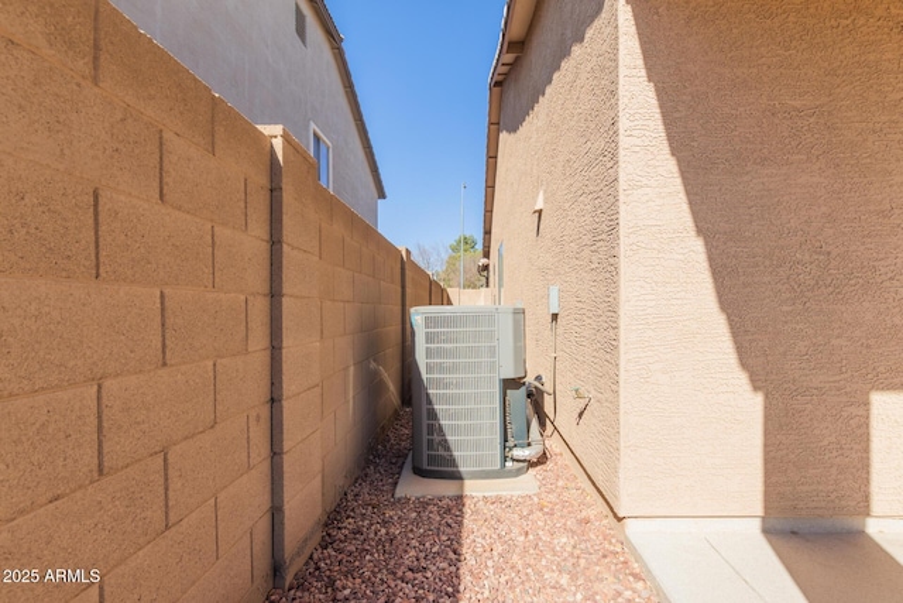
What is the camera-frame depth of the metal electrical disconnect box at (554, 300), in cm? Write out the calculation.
Edges: (553, 285), (554, 316)
Real span across the line of sight ≈ 29.4 cm
Apparent span = √((554 - 553)² + (316 - 285)²) = 31 px
Focal length ≈ 440 px
Depth = focal length · real span / apparent span = 440 · 29.4 / 31 = 417.3 cm
